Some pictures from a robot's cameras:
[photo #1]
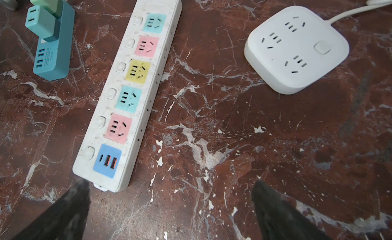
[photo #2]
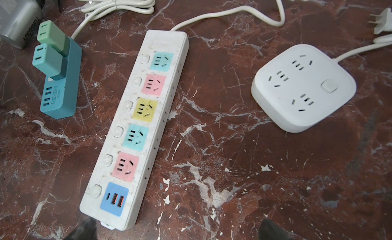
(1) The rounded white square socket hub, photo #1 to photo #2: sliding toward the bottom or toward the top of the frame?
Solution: toward the bottom
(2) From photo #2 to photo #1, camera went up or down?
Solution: down
